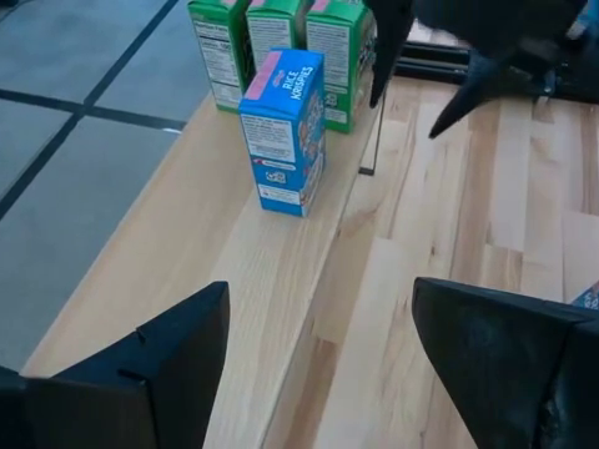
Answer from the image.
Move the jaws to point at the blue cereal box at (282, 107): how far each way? 10 mm left; 39 mm up
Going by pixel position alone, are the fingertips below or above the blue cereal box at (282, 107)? below
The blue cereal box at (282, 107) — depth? 273 mm
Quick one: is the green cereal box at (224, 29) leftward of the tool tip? yes
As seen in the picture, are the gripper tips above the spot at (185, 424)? yes
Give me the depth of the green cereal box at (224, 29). 363 mm
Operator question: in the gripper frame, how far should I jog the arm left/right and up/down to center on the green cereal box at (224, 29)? 64 mm left; 100 mm up
